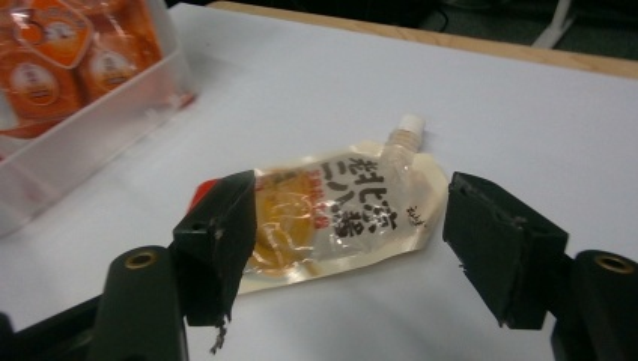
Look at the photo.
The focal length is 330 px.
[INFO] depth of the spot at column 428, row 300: 6 in
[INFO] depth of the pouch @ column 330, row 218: 7 in
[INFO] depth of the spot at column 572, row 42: 50 in
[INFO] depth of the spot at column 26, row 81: 11 in
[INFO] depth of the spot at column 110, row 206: 10 in
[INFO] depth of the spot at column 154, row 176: 10 in
